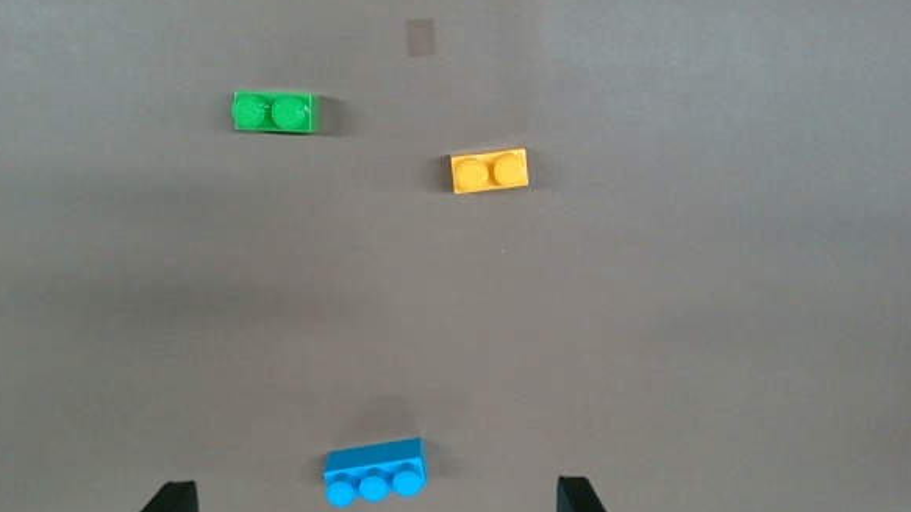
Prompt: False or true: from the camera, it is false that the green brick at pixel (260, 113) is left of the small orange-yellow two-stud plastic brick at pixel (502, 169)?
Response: false

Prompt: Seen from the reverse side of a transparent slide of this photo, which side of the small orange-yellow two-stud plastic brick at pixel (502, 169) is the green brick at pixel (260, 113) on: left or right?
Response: right

